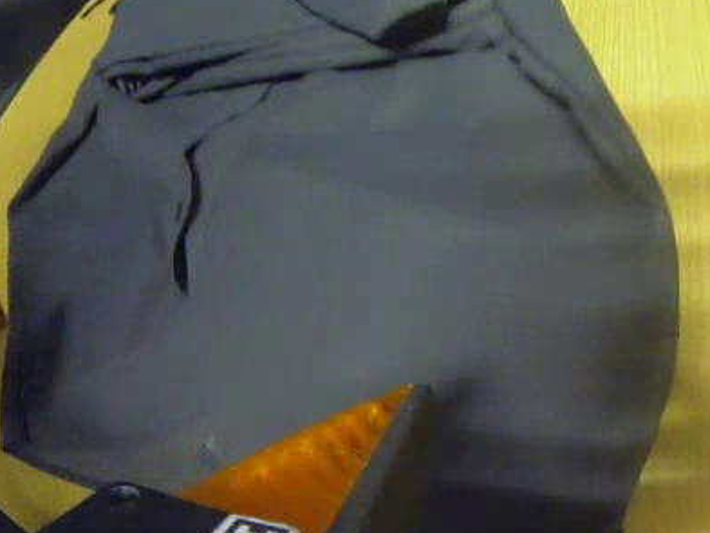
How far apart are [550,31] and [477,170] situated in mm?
96

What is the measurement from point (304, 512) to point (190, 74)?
15.40 inches

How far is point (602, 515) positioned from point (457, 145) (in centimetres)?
20.0

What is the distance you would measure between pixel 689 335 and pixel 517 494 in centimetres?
9.3

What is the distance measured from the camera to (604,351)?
19.9 cm

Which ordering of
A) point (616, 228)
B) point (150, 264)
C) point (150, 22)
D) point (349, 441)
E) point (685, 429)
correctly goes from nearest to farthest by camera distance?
point (349, 441) < point (685, 429) < point (616, 228) < point (150, 264) < point (150, 22)

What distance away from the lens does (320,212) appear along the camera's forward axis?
288 mm

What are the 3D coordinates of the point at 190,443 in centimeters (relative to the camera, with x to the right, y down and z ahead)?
(-8.7, 9.9, 26.8)

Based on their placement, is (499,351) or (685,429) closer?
(685,429)

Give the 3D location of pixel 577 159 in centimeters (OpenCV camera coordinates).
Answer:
(9.8, -5.3, 23.9)

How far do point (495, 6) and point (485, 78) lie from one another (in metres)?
0.053

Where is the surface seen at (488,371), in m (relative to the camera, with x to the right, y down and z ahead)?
(0.048, 0.046, 0.214)

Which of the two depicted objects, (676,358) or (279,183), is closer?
(676,358)

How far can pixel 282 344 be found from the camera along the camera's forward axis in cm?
26.2

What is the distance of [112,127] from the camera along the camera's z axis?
15.26 inches

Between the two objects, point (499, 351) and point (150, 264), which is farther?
point (150, 264)

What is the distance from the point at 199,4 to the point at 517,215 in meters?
0.357

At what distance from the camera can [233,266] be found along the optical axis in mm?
296

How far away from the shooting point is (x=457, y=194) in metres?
0.260

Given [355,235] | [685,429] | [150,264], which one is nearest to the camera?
[685,429]

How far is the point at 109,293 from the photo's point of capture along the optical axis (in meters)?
0.342

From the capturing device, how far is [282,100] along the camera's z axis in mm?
356

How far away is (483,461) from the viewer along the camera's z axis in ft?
0.654
